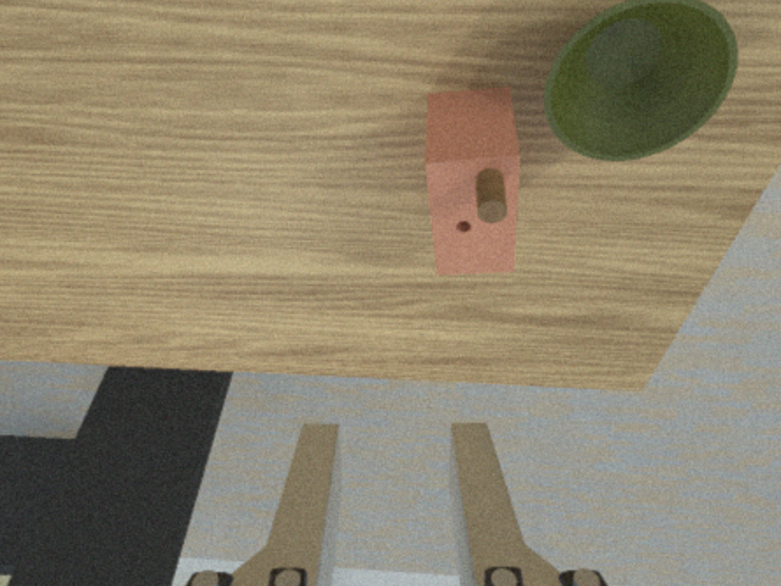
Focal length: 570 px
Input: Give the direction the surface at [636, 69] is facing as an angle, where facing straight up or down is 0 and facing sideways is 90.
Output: 1°
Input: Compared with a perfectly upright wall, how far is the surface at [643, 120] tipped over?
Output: 34°
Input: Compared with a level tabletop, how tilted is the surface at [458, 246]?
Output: 0°
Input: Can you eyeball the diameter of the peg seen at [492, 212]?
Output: 13 millimetres
